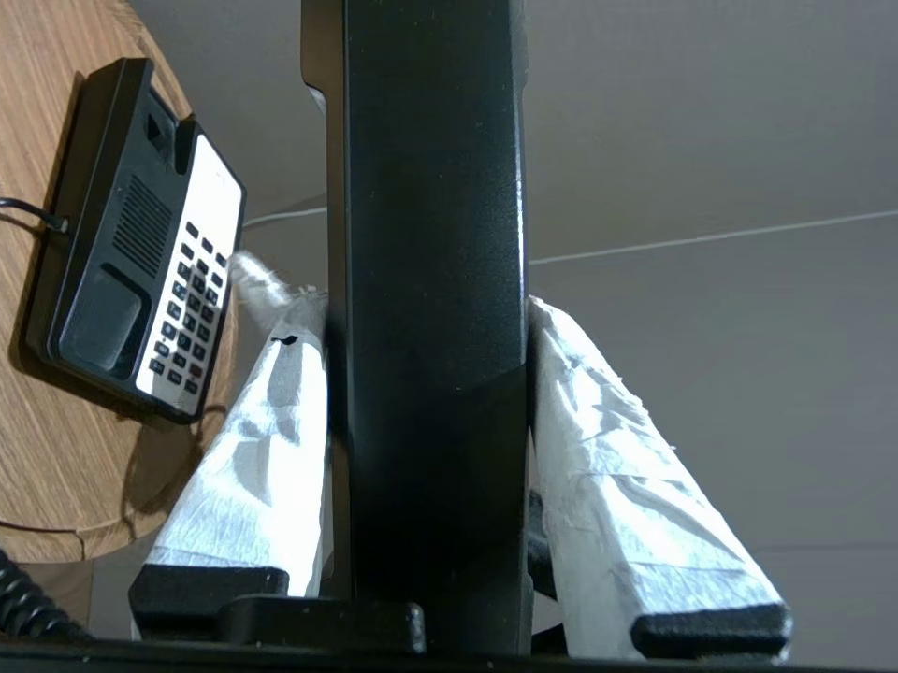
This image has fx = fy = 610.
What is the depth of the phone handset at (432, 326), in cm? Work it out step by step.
Physical size ≈ 3.7 cm
Edge pixels: (329, 328), (525, 325)
Apparent size = √((525 - 329)² + (328 - 325)²) = 196 px
Depth = focal length · physical size / apparent size = 610 · 3.7 / 196 = 11.5 cm
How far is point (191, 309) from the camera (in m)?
0.439
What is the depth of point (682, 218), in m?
0.977
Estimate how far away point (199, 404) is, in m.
0.454
